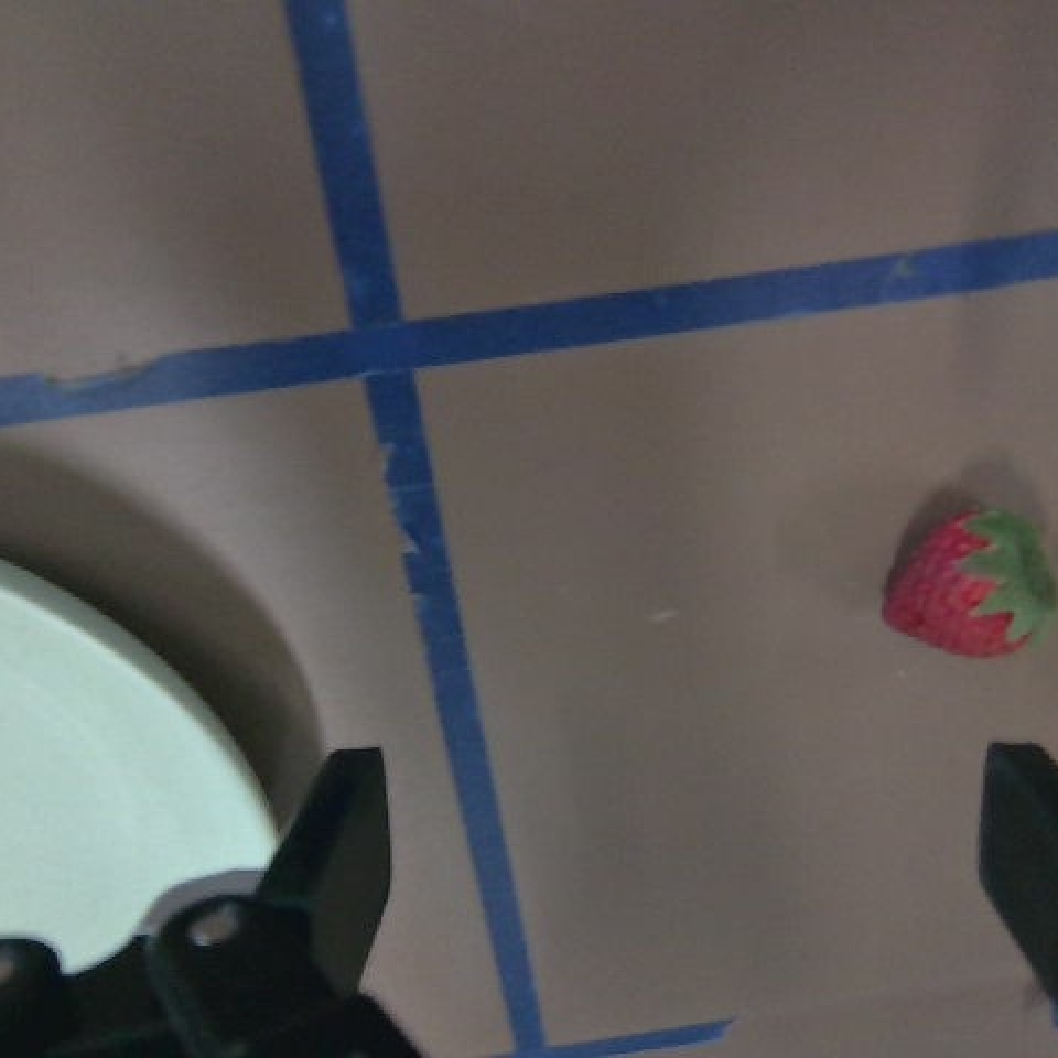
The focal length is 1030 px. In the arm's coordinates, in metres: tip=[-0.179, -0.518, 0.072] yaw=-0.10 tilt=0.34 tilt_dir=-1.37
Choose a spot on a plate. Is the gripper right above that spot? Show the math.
Plate: at (65, 783)
Spot straight below the gripper: (630, 534)
Error right in the picture ≈ -0.132 m
Error up in the picture ≈ -0.051 m
Picture right, in the arm's axes = (cos(yaw), sin(yaw)) = (cos(-0.10), sin(-0.10)) = (0.995, -0.100)
Picture up, in the arm's axes = (-sin(yaw), cos(yaw)) = (0.100, 0.995)
Move = error right * picture right + error up * picture up = -0.132 * (0.995, -0.100) + (-0.051) * (0.100, 0.995) = (-0.136, -0.038) m
Target = tip + move = (-0.179, -0.518) + (-0.136, -0.038) = (-0.315, -0.556) m
Distance to move = sqrt((-0.136)^2 + (-0.038)^2) = 0.141 m
Lined up (within 0.02 m)? 0.141 >= 0.02, so no
